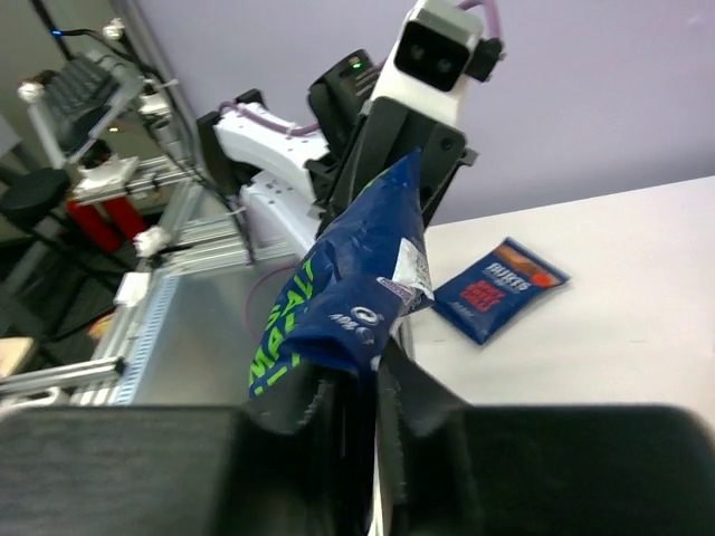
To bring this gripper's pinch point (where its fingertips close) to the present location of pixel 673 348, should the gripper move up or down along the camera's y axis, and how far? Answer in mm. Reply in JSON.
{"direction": "down", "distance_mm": 85}

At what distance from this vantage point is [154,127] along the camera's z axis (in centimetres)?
77.4

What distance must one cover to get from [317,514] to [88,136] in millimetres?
765

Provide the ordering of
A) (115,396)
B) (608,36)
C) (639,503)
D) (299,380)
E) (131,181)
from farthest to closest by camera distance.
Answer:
(131,181)
(115,396)
(608,36)
(299,380)
(639,503)

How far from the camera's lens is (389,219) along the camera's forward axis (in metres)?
0.159

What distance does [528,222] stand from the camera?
831 millimetres

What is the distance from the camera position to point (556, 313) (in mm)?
676

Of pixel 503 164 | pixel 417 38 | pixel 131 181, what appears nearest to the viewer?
pixel 417 38

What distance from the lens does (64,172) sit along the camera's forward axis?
6.110ft

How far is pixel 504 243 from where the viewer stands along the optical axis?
775 mm

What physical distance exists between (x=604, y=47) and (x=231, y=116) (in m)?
0.594

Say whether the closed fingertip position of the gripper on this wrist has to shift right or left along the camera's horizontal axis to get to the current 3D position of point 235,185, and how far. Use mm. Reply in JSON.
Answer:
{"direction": "left", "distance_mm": 170}

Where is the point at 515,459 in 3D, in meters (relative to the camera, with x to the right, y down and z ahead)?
(0.011, 0.013, 0.031)

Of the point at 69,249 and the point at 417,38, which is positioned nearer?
the point at 417,38

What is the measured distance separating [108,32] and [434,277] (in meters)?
0.648

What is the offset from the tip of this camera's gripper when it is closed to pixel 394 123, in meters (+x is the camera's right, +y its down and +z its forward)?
(0.021, -0.108, 0.108)

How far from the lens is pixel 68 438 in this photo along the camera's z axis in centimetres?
3.2

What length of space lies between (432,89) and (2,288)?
2486 mm

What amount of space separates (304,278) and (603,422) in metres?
0.120

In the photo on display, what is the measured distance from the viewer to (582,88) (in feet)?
2.417

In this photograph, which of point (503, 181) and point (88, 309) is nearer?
point (503, 181)

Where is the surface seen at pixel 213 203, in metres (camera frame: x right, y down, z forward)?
(-0.387, -0.180, 1.141)

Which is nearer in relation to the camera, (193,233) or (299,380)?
(299,380)

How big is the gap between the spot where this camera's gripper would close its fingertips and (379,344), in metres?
0.043

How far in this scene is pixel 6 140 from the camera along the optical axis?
2.171 m

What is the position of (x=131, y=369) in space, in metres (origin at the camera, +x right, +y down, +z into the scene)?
(-0.421, 0.176, 0.793)

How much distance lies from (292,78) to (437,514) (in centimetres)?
76.1
